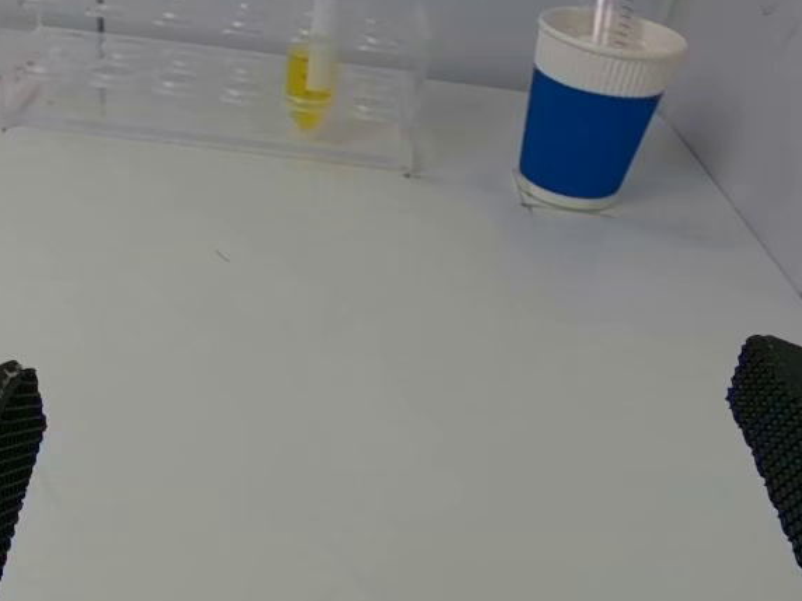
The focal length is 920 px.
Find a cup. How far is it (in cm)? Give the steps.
Location: (597, 81)
Opposite edges: (586, 209), (610, 46)
Span in pixels = sqrt((610 - 586)^2 + (209 - 46)^2) = 165 px
Real span ≈ 8.9 cm
Distance = focal length * real span / span in pixels = 920 * 8.9 / 165 = 49.6 cm
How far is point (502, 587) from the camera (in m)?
0.29
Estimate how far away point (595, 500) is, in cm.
32.5
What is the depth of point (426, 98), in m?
0.63
